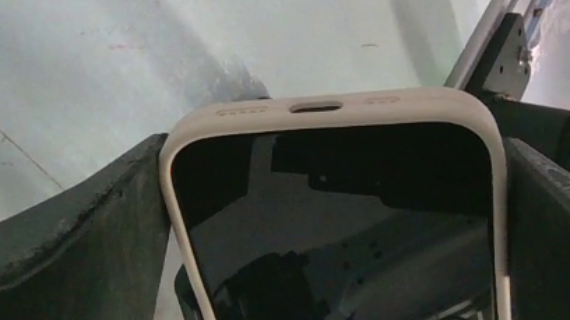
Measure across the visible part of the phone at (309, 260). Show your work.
True size ≈ 7.2 cm
Edges: (186, 268), (506, 248)
Size in pixels = √((506 − 186)² + (268 − 248)²) = 321 px
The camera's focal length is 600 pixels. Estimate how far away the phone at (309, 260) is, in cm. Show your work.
Distance = focal length × true size ÷ size in pixels = 600 × 7.2 ÷ 321 = 13.5 cm
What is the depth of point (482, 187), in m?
0.123
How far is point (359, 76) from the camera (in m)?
0.293
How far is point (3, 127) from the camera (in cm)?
15.4
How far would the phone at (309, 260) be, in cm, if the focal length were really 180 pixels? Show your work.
Distance = focal length × true size ÷ size in pixels = 180 × 7.2 ÷ 321 = 4.0 cm
